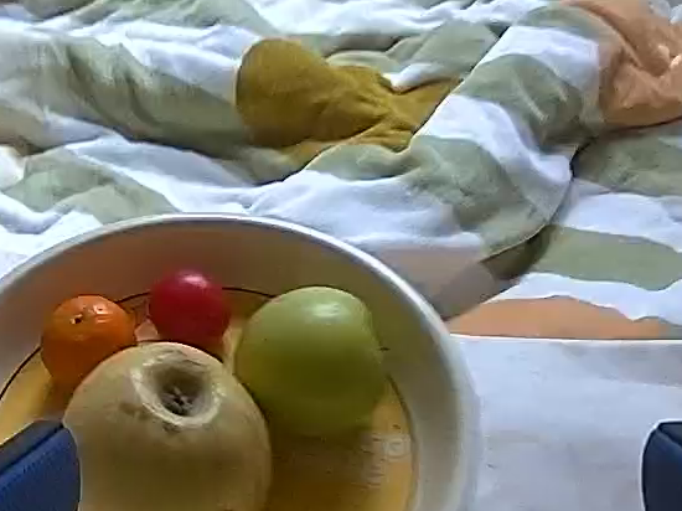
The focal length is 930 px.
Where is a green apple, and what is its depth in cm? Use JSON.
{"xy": [310, 354], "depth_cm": 30.2}
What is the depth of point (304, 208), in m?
0.615
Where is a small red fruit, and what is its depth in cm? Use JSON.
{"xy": [186, 304], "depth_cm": 34.5}
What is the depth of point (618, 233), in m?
0.703
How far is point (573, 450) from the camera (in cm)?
33.5
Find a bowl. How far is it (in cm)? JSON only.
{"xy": [248, 253], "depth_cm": 37.2}
